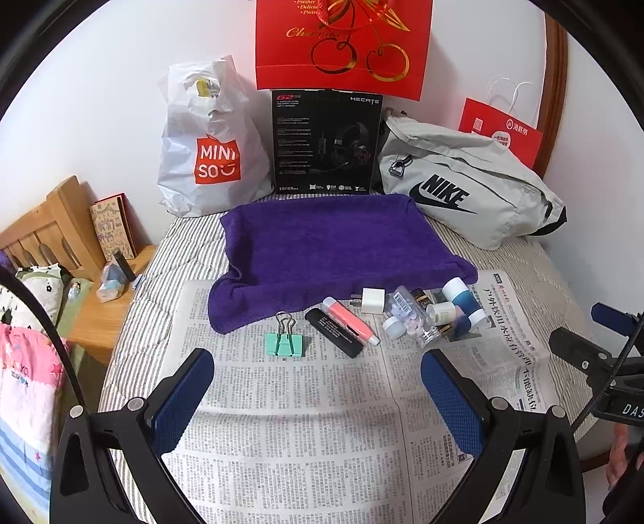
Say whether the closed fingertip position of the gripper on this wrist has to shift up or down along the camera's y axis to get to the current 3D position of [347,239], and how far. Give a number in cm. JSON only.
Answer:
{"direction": "up", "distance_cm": 10.2}

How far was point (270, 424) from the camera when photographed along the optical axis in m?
0.212

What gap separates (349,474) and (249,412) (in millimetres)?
120

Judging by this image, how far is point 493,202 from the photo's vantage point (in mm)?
353

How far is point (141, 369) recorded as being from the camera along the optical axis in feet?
0.803

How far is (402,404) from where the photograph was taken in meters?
0.229

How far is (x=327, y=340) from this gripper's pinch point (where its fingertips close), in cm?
16.6

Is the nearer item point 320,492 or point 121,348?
point 320,492

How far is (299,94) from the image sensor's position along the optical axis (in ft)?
1.174

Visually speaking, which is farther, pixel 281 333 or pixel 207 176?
pixel 207 176

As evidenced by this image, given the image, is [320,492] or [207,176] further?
[207,176]

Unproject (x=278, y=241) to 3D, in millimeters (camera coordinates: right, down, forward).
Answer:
(-66, -63, 405)

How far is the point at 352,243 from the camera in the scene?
1.336ft

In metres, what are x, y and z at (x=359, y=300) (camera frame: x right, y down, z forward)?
(0.055, 0.027, 0.328)

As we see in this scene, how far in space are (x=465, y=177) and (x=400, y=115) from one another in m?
0.192

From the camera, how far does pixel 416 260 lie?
38.4 cm

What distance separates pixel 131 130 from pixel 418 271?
74.7 cm

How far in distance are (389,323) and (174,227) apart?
0.446 m

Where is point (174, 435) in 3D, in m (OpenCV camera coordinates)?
(-0.050, 0.054, 0.063)

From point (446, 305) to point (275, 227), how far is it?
30.7 centimetres

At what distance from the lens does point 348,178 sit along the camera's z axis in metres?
0.501

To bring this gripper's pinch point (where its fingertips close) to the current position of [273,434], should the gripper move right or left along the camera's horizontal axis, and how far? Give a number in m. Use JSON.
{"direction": "left", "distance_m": 0.044}

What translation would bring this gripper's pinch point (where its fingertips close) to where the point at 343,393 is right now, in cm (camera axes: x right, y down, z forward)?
(2.8, 8.7, 11.4)

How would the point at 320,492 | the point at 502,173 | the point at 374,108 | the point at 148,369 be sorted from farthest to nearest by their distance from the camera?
the point at 374,108
the point at 502,173
the point at 148,369
the point at 320,492

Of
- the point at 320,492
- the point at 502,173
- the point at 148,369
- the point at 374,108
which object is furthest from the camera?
the point at 374,108

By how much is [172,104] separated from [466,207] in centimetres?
55.9

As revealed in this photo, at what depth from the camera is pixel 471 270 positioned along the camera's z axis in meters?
0.339
